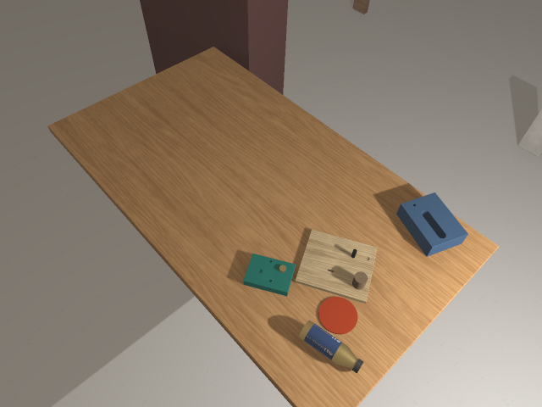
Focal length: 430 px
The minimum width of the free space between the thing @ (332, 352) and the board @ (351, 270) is 0.099 m.
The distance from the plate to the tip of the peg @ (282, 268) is 0.007 m.
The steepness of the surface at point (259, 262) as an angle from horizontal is 0°.
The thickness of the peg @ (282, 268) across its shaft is 0.018 m.
